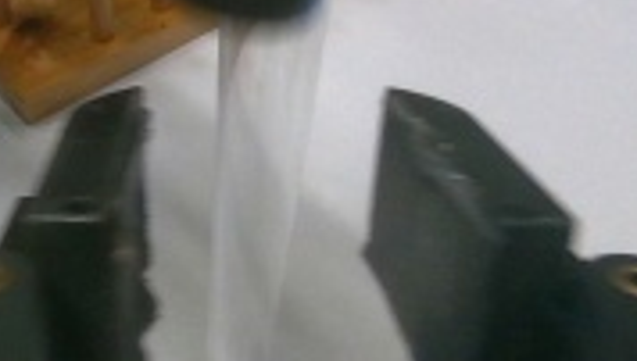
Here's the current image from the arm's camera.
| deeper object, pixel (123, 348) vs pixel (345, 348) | Pixel (345, 348). |
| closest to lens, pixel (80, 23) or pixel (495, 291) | Pixel (495, 291). |
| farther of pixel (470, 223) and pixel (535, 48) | Pixel (535, 48). |
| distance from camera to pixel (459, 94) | 32.1 centimetres. |
